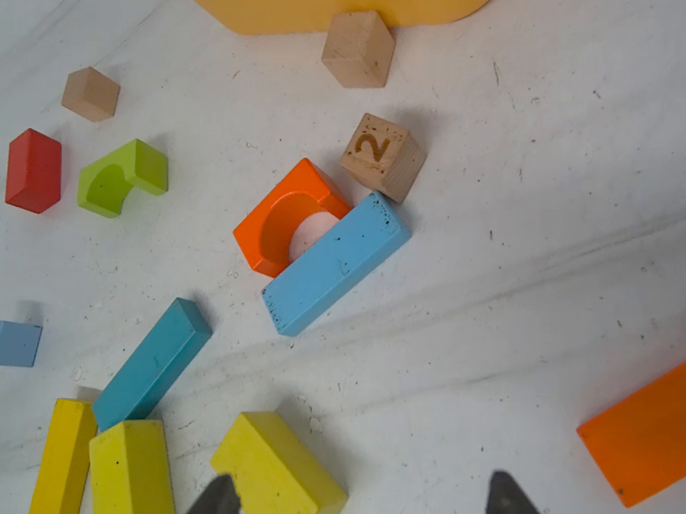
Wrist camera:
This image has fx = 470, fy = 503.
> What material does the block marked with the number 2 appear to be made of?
The block marked with the number 2 appears to be made of wood.
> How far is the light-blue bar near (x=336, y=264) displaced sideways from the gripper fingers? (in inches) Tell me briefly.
About 0.5 in to the left.
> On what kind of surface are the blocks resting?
A white, marble-patterned surface
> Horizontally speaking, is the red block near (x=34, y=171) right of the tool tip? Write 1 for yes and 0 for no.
0
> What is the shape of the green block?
The green block is shaped like an arch, with a curved cut-out on one side.
